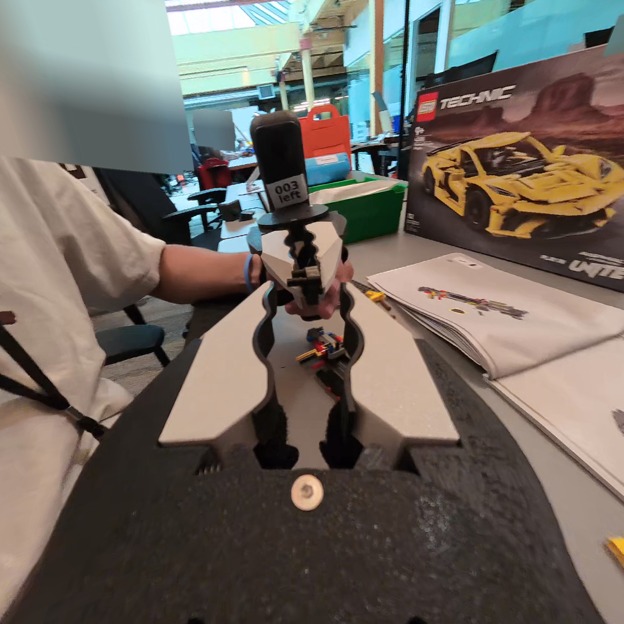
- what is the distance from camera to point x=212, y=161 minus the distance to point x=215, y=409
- 2905 millimeters
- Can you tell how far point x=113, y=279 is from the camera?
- 370 millimeters
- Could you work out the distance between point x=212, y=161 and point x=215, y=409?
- 3564 millimeters
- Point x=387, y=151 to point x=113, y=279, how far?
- 3538 millimeters
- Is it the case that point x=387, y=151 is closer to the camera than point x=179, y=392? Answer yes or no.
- No
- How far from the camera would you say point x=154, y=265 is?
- 407 millimeters
